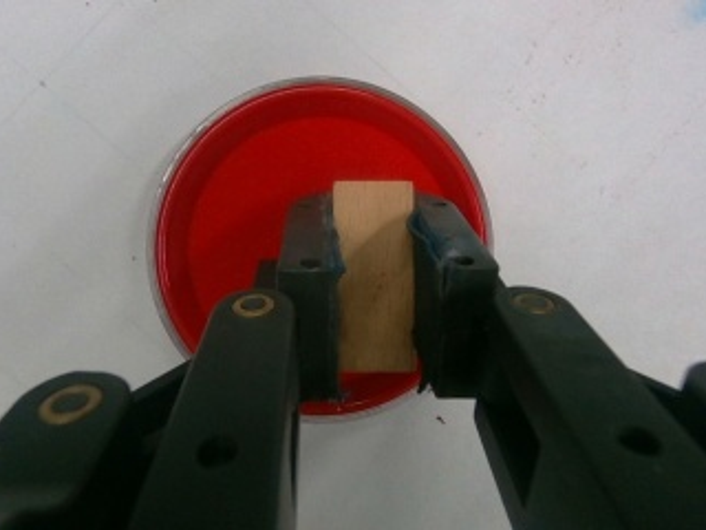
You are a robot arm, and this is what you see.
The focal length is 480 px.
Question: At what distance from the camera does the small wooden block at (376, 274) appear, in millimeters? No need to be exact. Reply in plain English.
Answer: Roughly 96mm.

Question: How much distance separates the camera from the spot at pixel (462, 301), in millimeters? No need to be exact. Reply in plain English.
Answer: About 81mm from the camera.

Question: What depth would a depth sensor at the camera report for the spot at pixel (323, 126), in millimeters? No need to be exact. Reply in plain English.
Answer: Approximately 110mm.

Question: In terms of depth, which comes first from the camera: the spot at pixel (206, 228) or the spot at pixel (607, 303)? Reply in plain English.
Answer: Pretty sure it's the spot at pixel (206, 228).

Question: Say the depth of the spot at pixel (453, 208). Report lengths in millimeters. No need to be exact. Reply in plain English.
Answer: 98mm from the camera.

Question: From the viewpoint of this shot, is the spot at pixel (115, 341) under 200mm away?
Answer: Yep

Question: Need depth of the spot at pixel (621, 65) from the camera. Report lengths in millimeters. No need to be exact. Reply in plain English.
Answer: About 130mm.

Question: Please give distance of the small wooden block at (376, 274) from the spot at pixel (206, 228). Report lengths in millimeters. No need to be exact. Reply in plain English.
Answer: Roughly 41mm in a straight line.

